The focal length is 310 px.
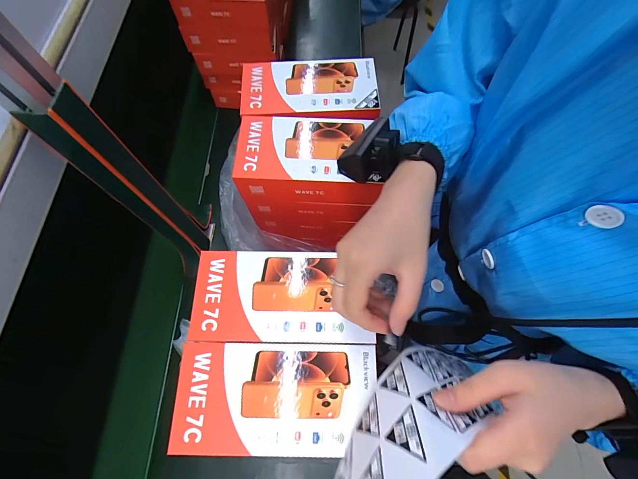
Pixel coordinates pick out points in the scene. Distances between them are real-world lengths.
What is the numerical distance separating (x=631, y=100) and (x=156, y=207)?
1.728ft

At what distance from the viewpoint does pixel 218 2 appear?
61.3cm

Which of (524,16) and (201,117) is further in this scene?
(201,117)

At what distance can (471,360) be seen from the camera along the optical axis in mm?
487

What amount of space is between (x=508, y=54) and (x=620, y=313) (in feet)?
0.682

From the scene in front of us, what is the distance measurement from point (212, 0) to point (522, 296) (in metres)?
0.730

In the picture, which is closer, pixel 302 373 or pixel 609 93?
pixel 609 93

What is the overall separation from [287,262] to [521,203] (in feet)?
0.712

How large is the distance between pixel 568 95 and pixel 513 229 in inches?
4.08

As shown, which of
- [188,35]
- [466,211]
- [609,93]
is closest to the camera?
[609,93]

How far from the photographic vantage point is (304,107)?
40.2 cm

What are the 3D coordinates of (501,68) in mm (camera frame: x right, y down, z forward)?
(153, -143, 262)

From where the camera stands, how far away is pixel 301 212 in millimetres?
449

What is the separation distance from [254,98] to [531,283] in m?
0.377

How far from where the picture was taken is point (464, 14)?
284 millimetres

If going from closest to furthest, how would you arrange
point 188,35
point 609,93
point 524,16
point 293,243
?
1. point 609,93
2. point 524,16
3. point 293,243
4. point 188,35

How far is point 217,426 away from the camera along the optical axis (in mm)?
275

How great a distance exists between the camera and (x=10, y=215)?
29.7 cm

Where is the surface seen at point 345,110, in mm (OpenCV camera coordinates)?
(34, -165, 402)

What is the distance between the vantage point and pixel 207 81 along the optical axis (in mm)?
790

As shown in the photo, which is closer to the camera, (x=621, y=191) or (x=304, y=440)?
(x=621, y=191)

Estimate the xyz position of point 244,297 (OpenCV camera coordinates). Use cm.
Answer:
(-7.5, 5.8, 31.3)

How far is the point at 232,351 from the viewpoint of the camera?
0.968 feet
